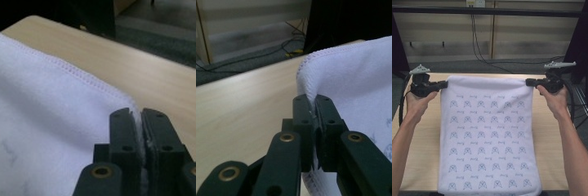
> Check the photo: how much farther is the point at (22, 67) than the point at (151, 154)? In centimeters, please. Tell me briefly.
Something like 8.4 cm.
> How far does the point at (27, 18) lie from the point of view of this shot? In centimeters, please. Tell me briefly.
About 67.3 cm from the camera.
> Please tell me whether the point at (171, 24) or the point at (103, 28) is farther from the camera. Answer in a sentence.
The point at (171, 24), it's more distant.
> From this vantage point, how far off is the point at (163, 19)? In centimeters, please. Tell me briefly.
About 184.8 cm from the camera.
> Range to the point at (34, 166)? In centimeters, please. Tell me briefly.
Looks like 14.8 cm.
